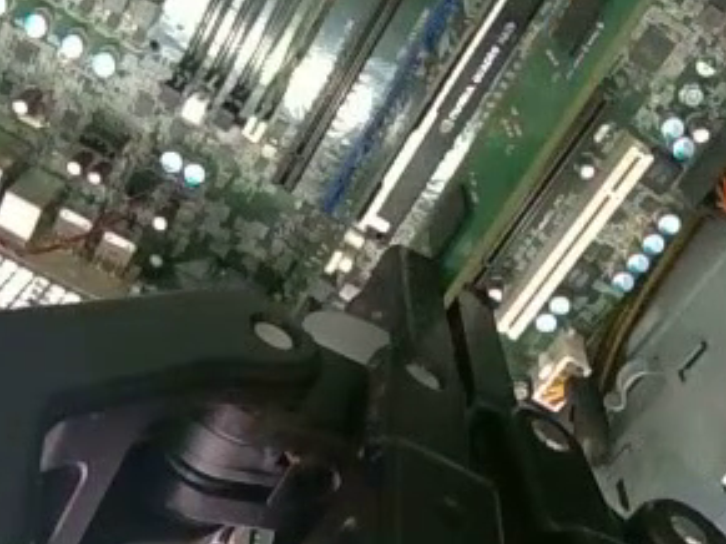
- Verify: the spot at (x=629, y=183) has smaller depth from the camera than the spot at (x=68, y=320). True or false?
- False
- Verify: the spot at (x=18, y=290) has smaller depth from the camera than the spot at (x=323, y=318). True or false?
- False
